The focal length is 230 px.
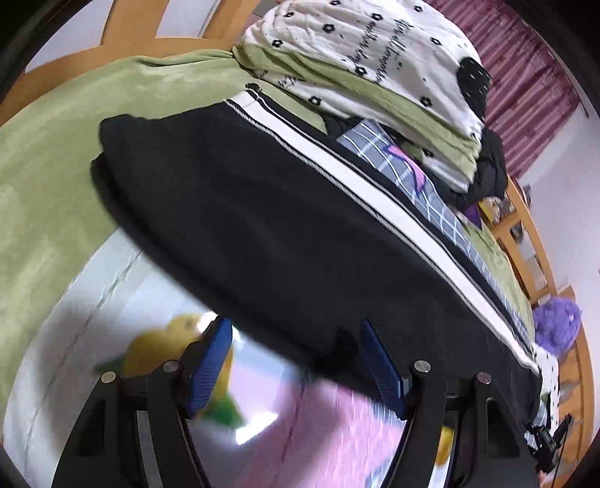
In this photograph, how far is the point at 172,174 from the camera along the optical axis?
128 mm

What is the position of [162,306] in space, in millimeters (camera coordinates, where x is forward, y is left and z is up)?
(103, 69, -23)

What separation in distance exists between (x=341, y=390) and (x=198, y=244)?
0.402 ft

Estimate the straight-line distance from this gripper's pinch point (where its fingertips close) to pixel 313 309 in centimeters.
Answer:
1.3

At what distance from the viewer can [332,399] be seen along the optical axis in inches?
4.69

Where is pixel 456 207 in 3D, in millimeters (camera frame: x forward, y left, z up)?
(465, -404, 133)

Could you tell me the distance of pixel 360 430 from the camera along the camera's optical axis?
113 mm

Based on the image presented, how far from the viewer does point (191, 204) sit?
0.128 meters

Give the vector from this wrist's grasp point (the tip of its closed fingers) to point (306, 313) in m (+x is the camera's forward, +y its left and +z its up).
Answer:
(0.002, -0.007, 0.004)

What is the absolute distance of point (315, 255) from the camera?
0.496 feet

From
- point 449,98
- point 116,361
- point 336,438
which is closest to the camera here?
point 116,361

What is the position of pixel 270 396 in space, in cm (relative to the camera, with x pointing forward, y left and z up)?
(10.5, 1.3, -7.1)

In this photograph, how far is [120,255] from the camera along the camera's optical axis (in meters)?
0.102

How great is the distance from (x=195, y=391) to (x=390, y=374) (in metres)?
0.071

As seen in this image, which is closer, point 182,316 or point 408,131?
point 182,316

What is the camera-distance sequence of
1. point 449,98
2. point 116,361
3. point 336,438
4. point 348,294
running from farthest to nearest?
point 449,98 → point 348,294 → point 336,438 → point 116,361

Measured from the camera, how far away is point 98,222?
0.102 m

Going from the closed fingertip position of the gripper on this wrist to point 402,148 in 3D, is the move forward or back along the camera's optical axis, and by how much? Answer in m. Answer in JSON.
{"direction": "forward", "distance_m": 0.255}

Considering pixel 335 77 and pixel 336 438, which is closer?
pixel 336 438

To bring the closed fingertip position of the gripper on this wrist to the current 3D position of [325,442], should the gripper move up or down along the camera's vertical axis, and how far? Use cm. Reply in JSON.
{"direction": "down", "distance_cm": 6.9}

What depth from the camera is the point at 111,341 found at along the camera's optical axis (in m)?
0.079

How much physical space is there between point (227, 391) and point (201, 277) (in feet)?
0.203

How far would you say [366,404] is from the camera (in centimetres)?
12.6

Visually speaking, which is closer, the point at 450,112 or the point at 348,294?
the point at 348,294

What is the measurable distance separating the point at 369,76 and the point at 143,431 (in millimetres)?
563

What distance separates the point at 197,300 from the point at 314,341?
70 mm

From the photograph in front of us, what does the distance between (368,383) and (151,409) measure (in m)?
0.129
